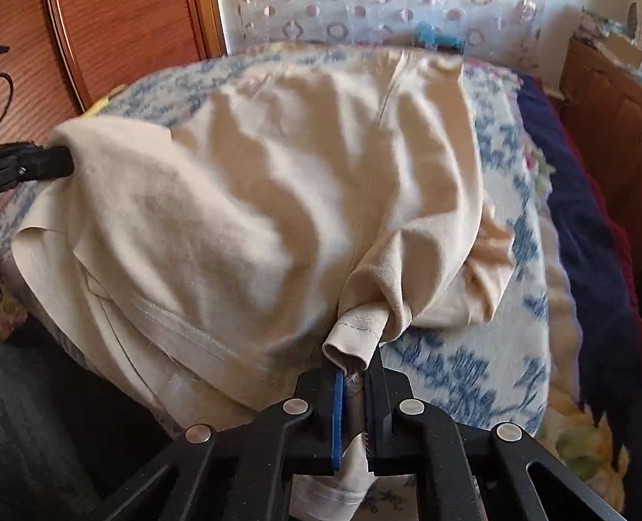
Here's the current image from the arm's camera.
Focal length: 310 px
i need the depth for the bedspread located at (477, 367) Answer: Approx. 11.5 cm.
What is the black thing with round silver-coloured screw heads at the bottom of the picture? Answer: a gripper
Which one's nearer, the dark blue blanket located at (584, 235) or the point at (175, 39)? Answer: The dark blue blanket located at (584, 235).
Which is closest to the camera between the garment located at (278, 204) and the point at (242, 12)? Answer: The garment located at (278, 204).
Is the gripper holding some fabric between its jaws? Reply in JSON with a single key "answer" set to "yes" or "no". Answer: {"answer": "yes"}
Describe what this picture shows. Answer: A black gripper pinches part of a crumpled beige piece of clothing lying on a surface covered with blue and white floral fabric, with wooden furniture in the background.
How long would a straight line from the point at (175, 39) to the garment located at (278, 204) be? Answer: Approx. 144.5 cm.
